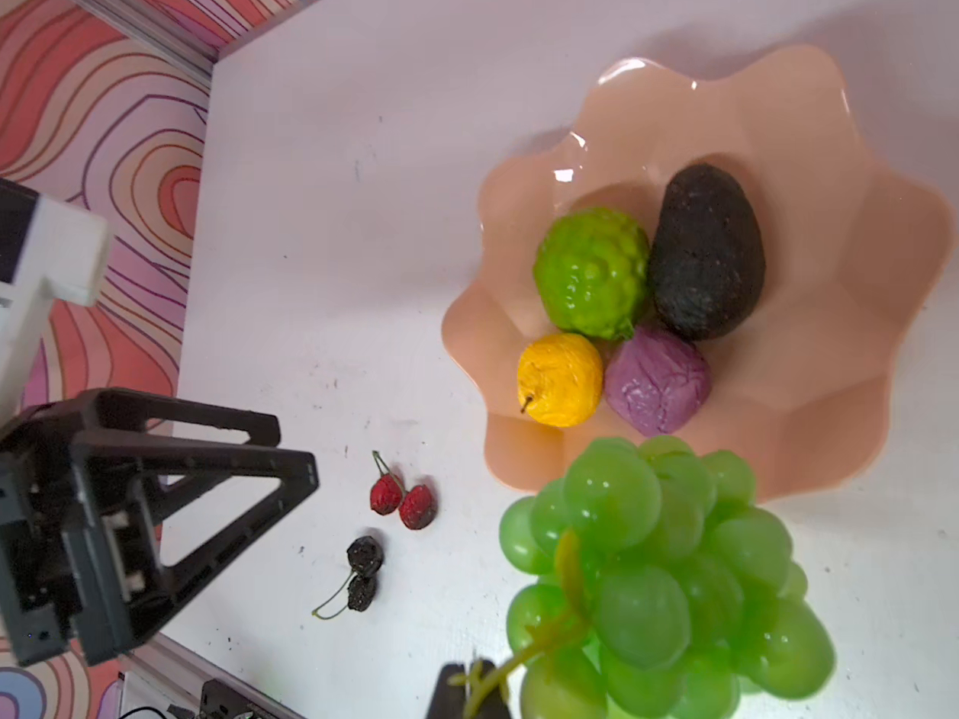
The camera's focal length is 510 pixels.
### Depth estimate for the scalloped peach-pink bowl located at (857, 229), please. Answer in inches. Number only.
10

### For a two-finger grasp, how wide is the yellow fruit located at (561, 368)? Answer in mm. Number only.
49

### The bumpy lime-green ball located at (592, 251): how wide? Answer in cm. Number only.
6

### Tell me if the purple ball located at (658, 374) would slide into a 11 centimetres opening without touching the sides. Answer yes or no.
Yes

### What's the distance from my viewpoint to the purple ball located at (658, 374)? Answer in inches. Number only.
11

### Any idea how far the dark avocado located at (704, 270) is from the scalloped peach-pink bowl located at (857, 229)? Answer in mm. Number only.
69

